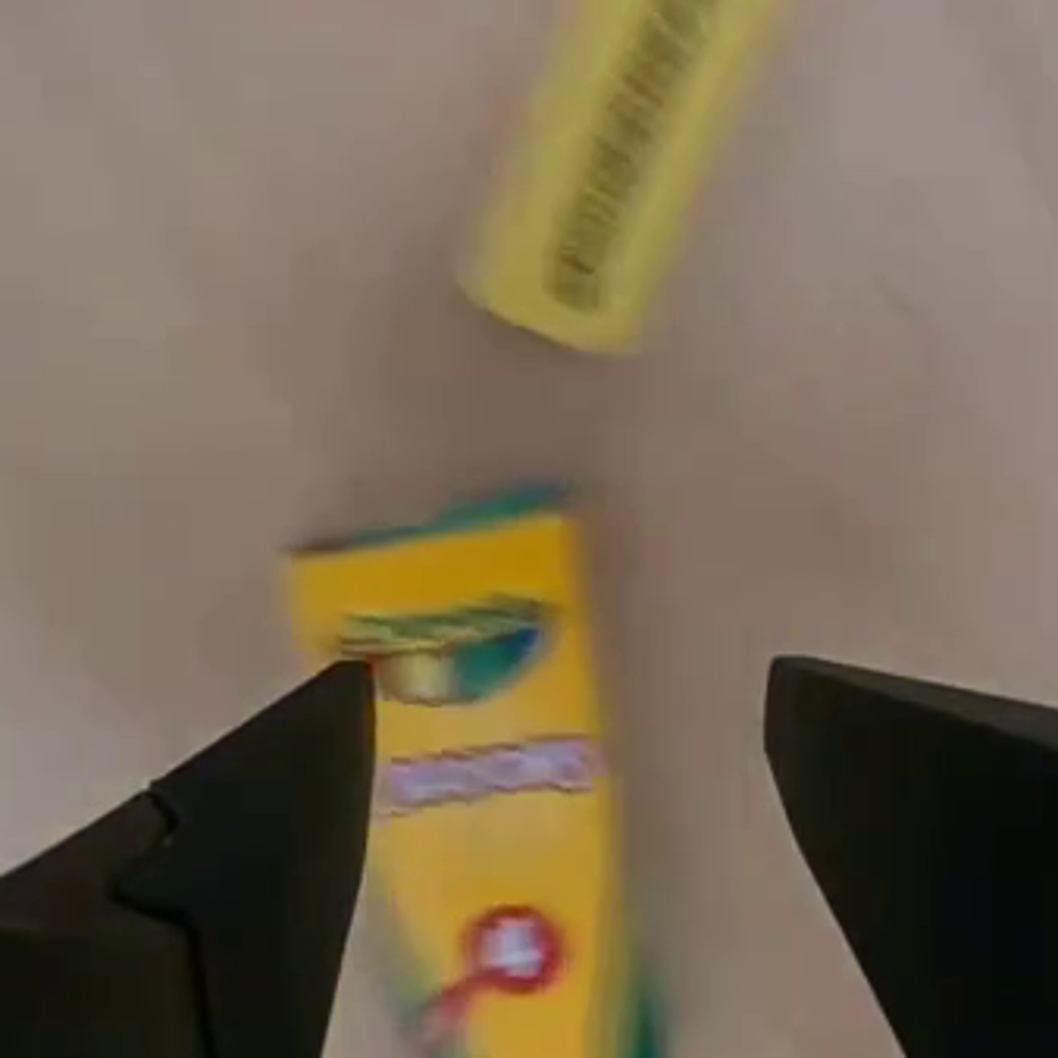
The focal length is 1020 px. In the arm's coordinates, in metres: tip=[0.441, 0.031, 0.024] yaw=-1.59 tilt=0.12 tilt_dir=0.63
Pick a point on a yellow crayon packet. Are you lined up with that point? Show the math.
Yellow crayon packet: at (464, 793)
Where the gripper would land: (587, 643)
Gap right in the picture ≈ -0.016 m
Gap up in the picture ≈ -0.019 m
Picture right, in the arm's axes = (cos(yaw), sin(yaw)) = (cos(-1.59), sin(-1.59)) = (-0.019, -1.000)
Picture up, in the arm's axes = (-sin(yaw), cos(yaw)) = (1.000, -0.019)
Move = gap right × picture right + gap up × picture up = -0.016 × (-0.019, -1.000) + (-0.019) × (1.000, -0.019) = (-0.019, 0.016) m
New position = tip + move = (0.441, 0.031) + (-0.019, 0.016) = (0.422, 0.047) m
Length of the move = √((-0.019)² + 0.016²) = 0.025 m
Lined up (within 0.02 m)? 0.025 ≥ 0.02, so no
